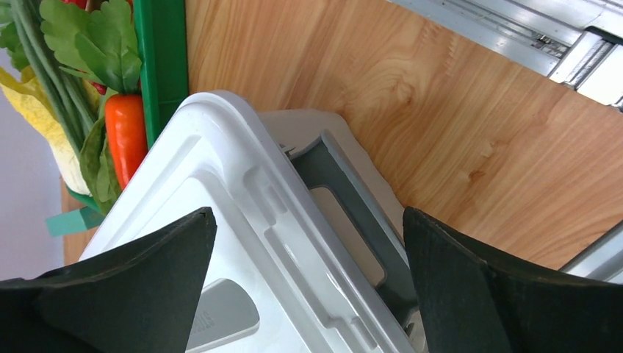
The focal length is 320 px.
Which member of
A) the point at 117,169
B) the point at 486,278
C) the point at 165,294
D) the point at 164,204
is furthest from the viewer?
the point at 117,169

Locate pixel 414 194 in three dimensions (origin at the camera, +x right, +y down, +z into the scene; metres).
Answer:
(0.091, 0.017, 0.268)

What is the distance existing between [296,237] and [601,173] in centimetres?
20.3

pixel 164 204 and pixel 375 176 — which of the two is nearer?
pixel 164 204

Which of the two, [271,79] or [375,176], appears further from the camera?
[271,79]

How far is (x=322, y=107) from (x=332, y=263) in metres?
0.180

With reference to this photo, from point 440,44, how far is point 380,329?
0.196m

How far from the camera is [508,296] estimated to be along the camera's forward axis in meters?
0.066

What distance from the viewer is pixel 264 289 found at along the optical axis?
16.3 centimetres

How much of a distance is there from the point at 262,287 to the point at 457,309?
101 mm

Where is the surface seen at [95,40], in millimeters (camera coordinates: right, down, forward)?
(-207, -131, 302)

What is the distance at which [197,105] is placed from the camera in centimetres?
15.3

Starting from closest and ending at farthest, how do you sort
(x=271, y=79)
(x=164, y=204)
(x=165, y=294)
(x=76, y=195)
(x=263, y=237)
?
(x=165, y=294) → (x=263, y=237) → (x=164, y=204) → (x=271, y=79) → (x=76, y=195)

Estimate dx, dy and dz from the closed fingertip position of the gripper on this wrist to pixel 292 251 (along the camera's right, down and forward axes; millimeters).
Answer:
(-2, 19, 1)

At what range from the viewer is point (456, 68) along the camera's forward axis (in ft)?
0.740

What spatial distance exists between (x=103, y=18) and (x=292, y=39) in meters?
0.189

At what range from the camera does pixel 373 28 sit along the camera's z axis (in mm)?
248

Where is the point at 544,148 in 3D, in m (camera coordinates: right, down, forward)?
(0.161, -0.018, 0.212)

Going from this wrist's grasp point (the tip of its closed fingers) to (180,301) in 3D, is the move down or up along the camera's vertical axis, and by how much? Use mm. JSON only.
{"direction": "down", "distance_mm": 25}

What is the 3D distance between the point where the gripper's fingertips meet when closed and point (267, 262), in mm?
30

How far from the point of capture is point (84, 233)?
2.221 feet

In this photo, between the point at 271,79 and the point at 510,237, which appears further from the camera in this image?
the point at 271,79

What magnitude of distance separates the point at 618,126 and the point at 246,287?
0.240 metres

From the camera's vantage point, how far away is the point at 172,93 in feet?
1.150

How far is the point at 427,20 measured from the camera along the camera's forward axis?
0.746ft

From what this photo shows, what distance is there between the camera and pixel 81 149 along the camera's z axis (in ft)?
1.182

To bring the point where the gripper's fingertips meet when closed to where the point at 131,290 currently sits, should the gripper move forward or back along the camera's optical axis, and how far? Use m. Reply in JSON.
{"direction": "back", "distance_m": 0.071}
